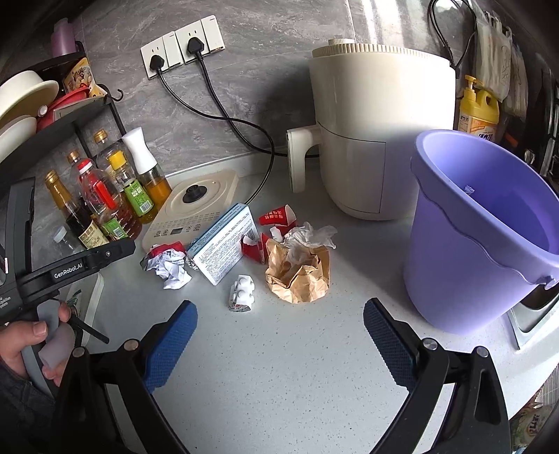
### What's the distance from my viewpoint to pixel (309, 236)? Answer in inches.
11.6 inches

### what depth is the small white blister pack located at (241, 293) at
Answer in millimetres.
241 millimetres

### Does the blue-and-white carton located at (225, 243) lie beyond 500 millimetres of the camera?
no

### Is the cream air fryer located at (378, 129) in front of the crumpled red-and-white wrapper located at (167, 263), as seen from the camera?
yes

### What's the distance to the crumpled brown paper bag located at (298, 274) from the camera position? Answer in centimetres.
23.2 centimetres

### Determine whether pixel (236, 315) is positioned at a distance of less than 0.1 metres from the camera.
no

